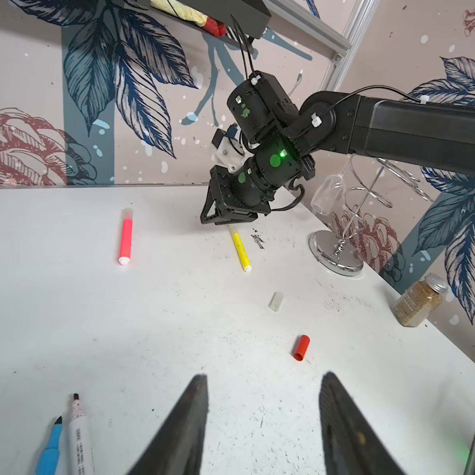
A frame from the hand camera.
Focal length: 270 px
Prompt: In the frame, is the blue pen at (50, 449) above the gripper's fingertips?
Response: No.

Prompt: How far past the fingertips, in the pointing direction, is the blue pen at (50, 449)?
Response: 6cm.

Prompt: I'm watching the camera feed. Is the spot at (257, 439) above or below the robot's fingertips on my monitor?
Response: Below.

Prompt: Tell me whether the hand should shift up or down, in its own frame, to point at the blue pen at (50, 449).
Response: Down.

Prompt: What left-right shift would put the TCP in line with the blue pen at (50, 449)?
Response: Left by 18cm.

